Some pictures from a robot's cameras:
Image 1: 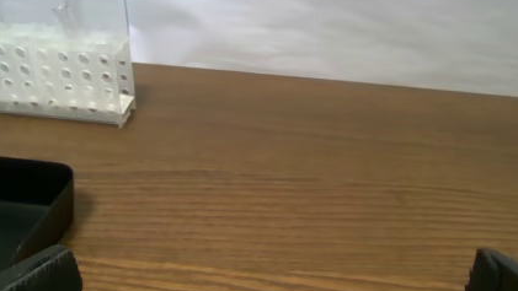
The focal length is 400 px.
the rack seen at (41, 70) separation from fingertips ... 43 cm.
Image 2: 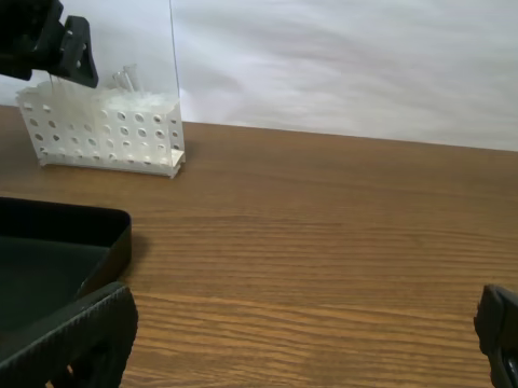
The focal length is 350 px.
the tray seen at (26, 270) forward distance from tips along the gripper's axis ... 16 cm.
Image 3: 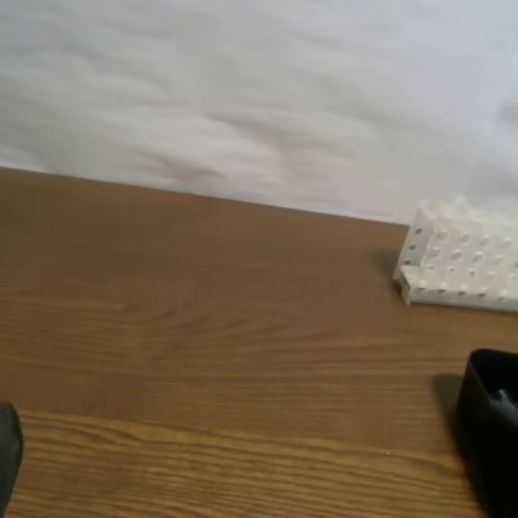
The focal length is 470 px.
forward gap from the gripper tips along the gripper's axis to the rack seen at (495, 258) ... 36 cm.
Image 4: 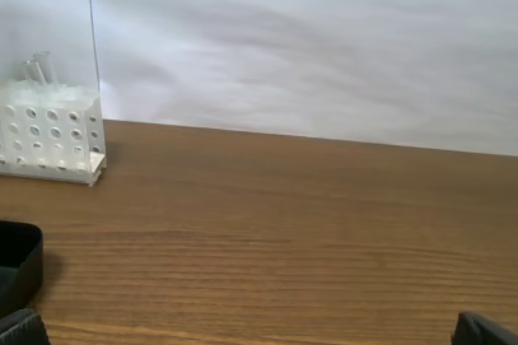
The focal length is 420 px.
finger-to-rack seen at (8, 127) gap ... 43 cm.
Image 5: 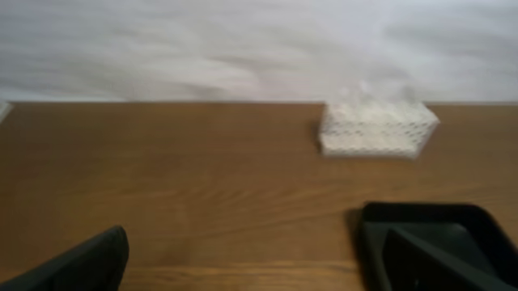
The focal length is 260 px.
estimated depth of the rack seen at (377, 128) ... 45 cm.
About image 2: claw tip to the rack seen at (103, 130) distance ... 43 cm.
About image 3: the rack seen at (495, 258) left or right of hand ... Right.
